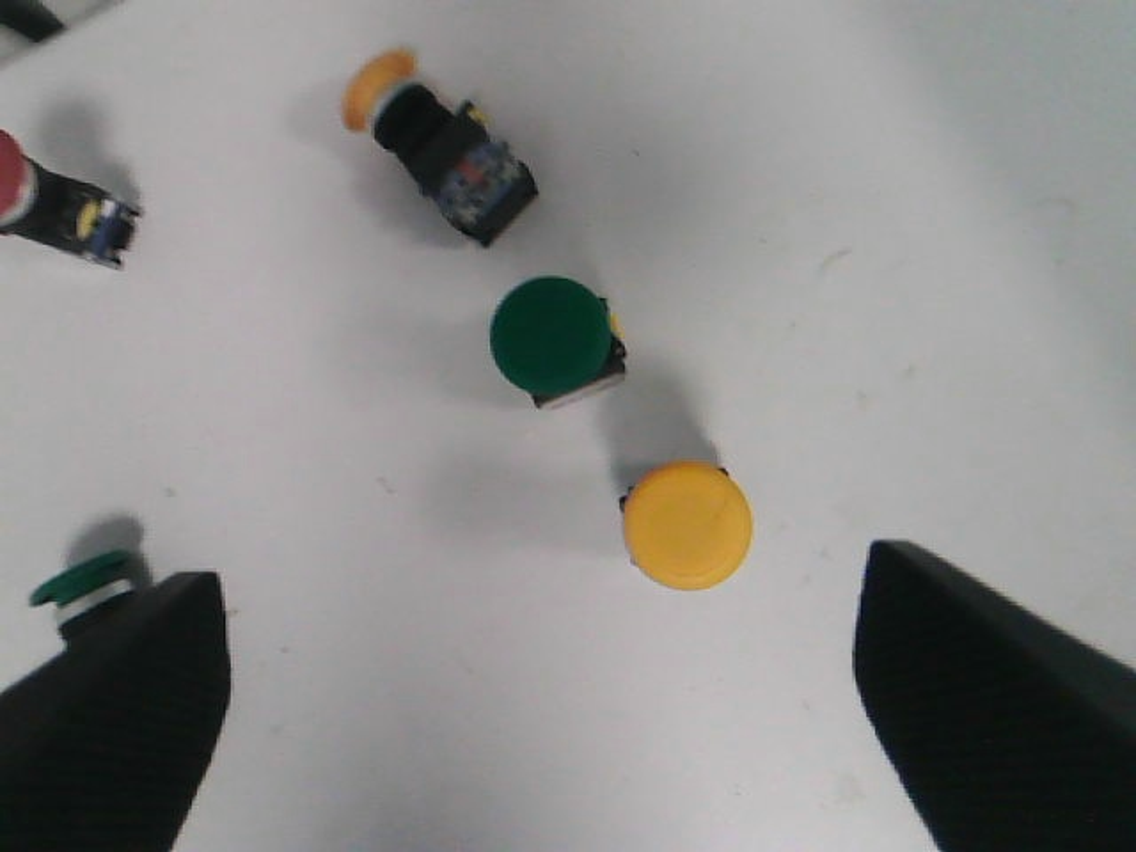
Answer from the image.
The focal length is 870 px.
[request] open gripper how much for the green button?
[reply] 1.6 inches
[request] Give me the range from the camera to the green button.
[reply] 11.0 inches
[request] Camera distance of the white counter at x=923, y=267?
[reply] 13.3 inches
